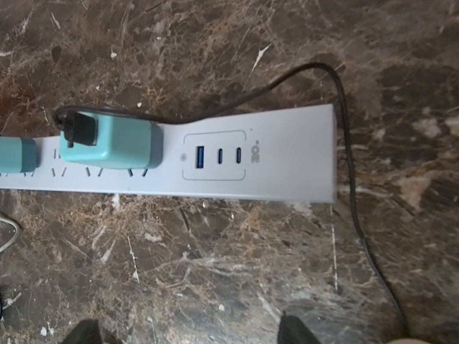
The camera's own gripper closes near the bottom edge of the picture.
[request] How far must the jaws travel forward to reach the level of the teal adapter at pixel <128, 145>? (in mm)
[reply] 79 millimeters
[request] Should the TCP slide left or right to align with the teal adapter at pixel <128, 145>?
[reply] left
